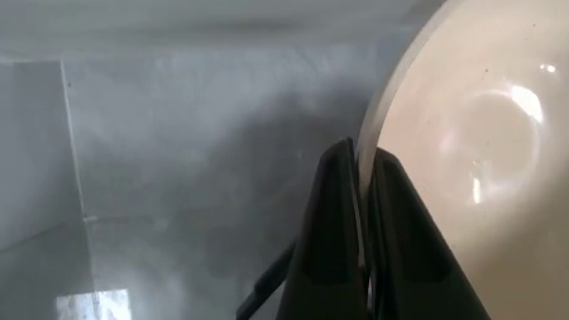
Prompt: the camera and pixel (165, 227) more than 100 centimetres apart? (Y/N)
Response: N

